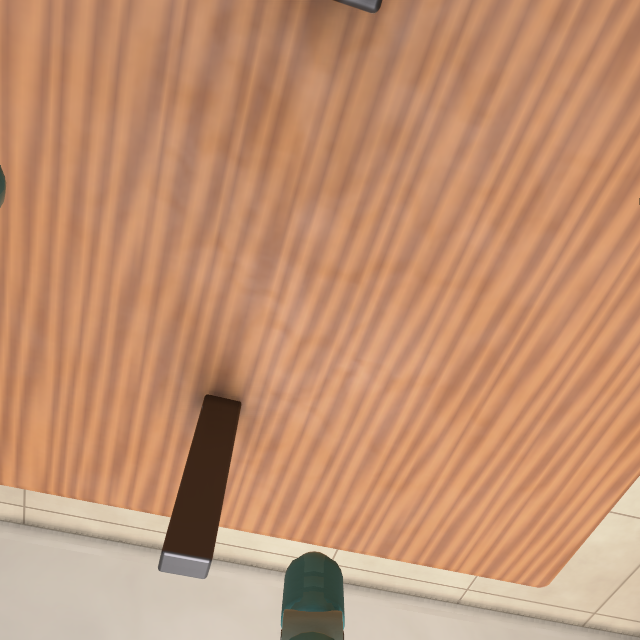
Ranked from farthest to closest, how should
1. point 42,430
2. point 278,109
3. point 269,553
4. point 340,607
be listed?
point 269,553 > point 42,430 > point 278,109 > point 340,607

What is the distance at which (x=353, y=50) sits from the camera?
0.26 metres

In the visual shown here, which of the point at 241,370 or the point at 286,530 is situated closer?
the point at 241,370

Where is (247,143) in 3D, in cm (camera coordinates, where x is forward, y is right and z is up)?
(27.9, -3.5, 8.6)

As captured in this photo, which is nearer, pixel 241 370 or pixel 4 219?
pixel 4 219

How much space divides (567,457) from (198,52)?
0.34 m

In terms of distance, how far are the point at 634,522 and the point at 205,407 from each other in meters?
1.68

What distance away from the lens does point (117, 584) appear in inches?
61.70

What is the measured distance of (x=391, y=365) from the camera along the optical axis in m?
0.35

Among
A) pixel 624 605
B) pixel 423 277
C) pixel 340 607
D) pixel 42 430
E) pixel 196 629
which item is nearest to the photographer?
pixel 340 607

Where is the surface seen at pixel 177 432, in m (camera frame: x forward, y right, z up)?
(0.379, -0.095, -0.075)

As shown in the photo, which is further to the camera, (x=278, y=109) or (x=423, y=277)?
(x=423, y=277)

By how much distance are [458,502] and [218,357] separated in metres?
0.21

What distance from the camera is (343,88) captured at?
0.27 m

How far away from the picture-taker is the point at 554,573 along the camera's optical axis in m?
0.46

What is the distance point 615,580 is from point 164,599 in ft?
4.46

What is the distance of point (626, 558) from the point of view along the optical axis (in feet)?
5.61

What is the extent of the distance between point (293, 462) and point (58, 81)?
0.873ft

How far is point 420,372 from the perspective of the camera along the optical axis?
35.1cm

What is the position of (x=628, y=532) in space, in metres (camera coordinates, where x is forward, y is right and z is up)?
(1.646, 0.892, -0.615)

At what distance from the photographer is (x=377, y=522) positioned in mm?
425

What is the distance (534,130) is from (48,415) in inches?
13.16

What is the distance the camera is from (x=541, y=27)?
0.25 metres
